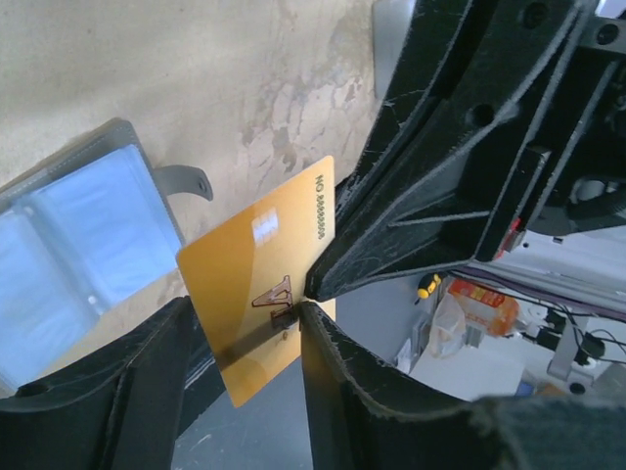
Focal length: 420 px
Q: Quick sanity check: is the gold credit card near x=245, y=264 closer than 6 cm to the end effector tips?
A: yes
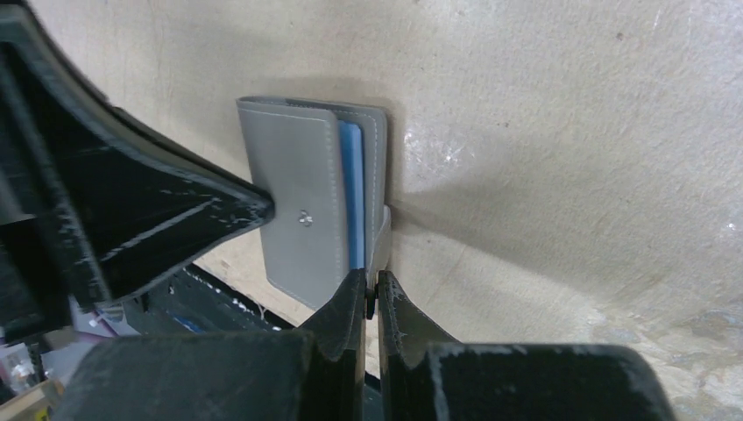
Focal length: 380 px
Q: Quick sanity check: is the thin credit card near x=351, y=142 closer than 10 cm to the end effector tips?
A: yes
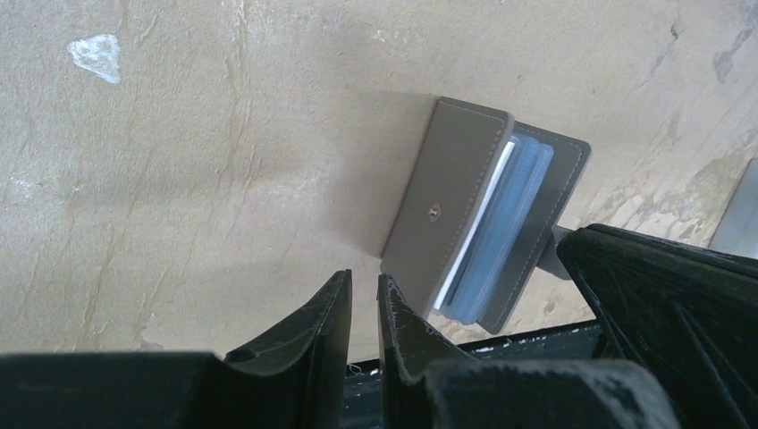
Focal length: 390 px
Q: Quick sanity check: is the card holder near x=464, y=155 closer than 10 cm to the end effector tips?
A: yes
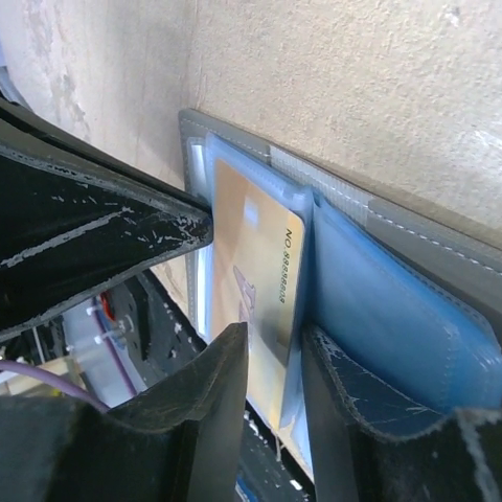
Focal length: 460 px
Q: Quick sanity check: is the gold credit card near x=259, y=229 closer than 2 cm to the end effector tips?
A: no
